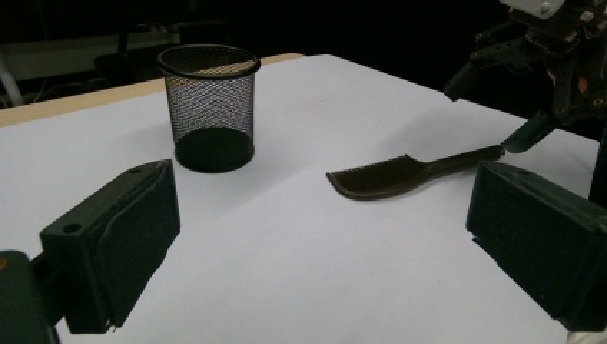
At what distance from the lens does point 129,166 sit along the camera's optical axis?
296 mm

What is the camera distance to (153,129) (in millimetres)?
359

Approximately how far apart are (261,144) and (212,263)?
0.550ft

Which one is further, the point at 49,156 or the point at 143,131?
the point at 143,131

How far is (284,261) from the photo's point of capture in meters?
0.229

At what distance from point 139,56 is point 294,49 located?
667 mm

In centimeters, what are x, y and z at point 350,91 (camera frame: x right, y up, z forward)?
(7.8, 13.6, 52.1)

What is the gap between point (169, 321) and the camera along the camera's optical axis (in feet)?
0.606

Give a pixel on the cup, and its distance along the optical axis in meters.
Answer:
[211, 108], 0.265 meters

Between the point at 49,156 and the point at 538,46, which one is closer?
the point at 538,46

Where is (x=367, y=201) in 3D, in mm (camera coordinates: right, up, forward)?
(60, -28, 294)

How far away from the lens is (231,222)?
0.254m

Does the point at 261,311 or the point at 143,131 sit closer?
the point at 261,311

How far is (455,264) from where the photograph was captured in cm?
24.3

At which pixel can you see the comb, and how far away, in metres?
[390,175], 0.321 metres

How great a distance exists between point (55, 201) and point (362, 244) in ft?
0.832

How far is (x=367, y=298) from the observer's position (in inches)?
8.30

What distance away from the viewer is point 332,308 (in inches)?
7.98

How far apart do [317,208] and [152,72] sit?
1.034 meters
